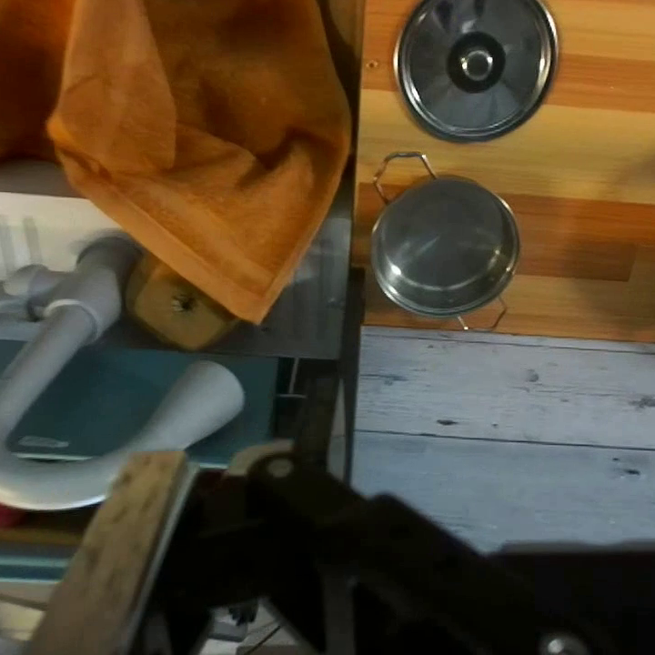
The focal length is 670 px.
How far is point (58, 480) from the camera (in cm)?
29.7
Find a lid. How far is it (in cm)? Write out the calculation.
Pixel: (477, 44)
Edge pixels: (396, 70), (553, 70)
Span in pixels = 553 - 396 = 157 px
Actual span: about 9.5 cm
Depth = focal length * actual span / span in pixels = 670 * 9.5 / 157 = 40.5 cm
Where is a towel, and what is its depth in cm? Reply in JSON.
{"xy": [218, 144], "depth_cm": 46.2}
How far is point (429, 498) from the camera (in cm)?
36.0
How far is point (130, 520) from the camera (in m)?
0.098
